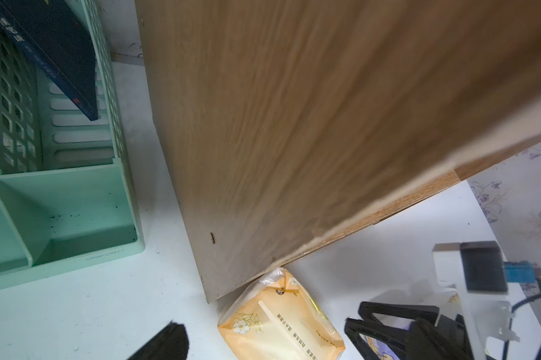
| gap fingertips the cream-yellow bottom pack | 19.2 cm |
